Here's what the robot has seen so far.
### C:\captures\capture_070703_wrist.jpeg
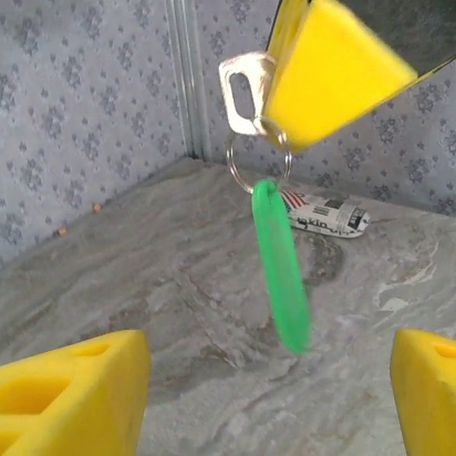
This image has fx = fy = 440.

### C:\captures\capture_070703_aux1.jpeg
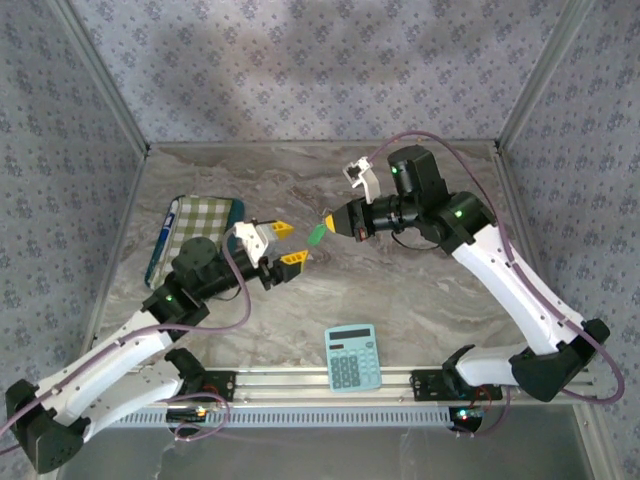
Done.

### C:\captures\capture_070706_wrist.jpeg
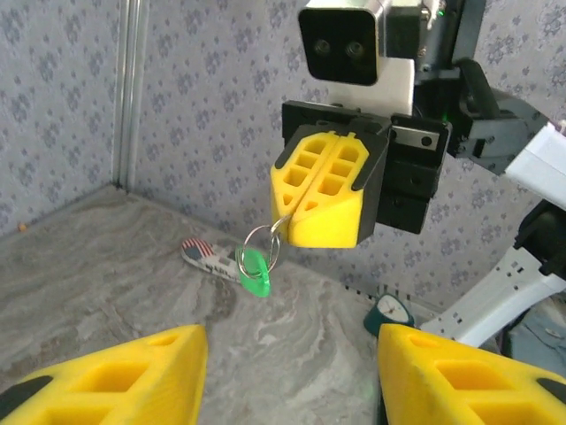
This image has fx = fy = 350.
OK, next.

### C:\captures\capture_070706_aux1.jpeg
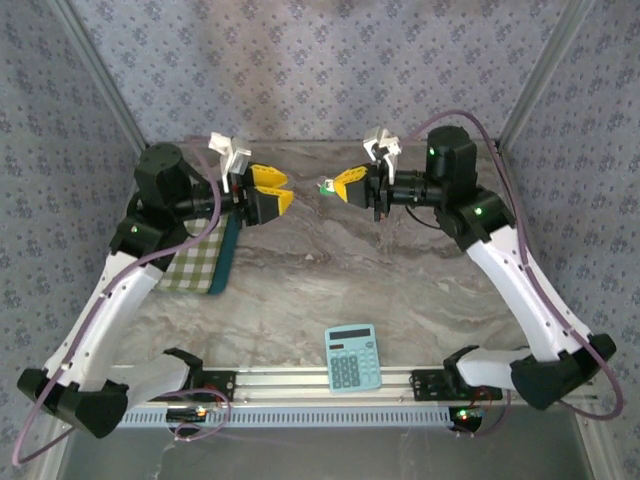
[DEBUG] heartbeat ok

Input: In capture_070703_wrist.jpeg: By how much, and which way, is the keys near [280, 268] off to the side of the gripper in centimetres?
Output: 0.3 centimeters right.
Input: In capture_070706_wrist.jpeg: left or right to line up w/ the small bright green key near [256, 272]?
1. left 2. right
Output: 1
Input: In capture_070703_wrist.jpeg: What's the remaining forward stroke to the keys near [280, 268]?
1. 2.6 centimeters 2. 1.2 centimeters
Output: 1
